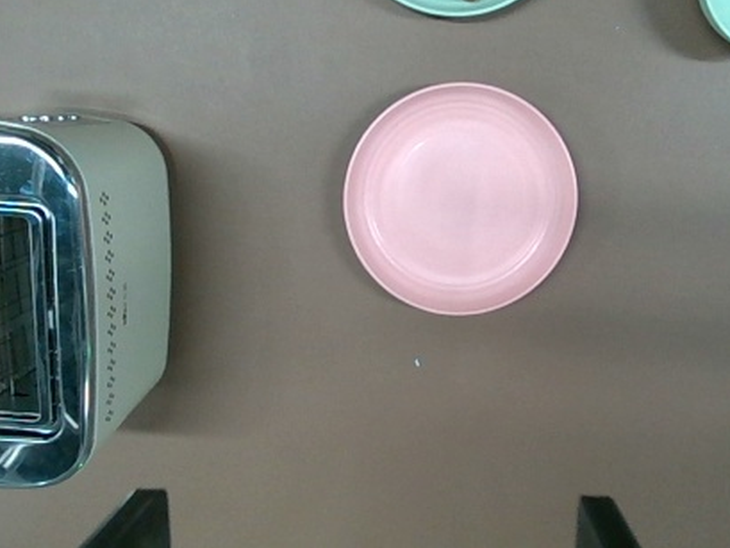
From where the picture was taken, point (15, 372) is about 20.1 in away.
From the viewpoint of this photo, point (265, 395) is 26.1 in away.
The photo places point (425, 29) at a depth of 22.7 in.
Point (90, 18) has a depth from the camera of 23.3 in.
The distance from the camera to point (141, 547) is 5.5 in.
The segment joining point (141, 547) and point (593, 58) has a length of 21.5 in.
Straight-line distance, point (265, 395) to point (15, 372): 8.7 in.
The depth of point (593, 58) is 22.5 in.
